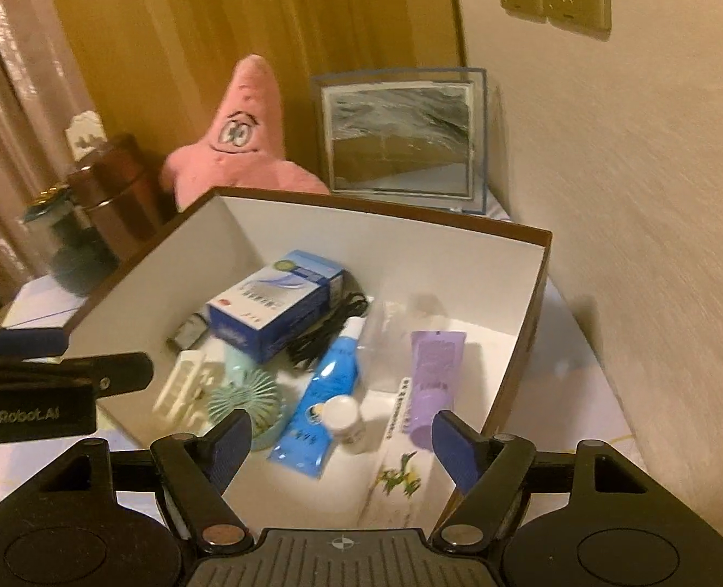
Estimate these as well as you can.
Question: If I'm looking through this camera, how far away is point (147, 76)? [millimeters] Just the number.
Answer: 425

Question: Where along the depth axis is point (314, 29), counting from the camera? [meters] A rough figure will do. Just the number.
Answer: 0.43

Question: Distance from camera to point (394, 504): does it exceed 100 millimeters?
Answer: yep

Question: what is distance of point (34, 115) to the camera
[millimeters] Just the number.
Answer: 1048

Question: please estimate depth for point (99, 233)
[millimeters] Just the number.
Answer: 464

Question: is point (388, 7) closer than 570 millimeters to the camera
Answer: yep

